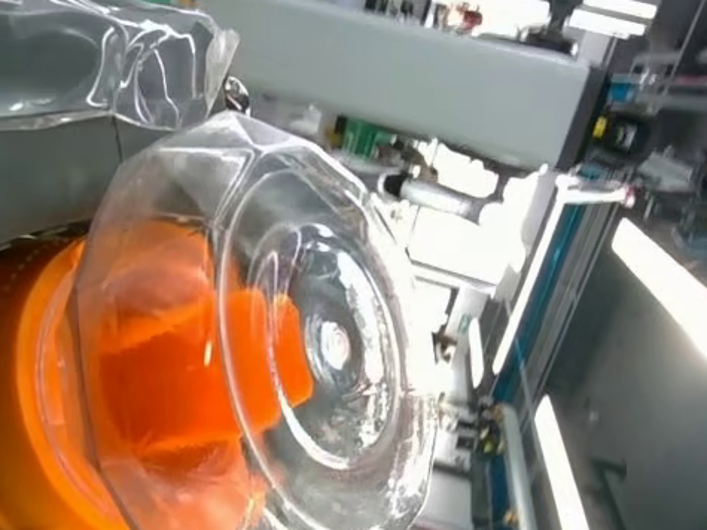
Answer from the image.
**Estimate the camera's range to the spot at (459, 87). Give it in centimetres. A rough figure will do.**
~140 centimetres

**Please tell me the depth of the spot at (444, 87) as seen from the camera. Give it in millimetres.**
~1402 millimetres

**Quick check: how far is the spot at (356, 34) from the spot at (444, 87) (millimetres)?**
~217 millimetres

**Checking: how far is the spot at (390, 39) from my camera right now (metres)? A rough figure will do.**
~1.39 metres

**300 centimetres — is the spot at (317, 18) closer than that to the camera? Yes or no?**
yes

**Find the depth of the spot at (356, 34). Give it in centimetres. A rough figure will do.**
~139 centimetres

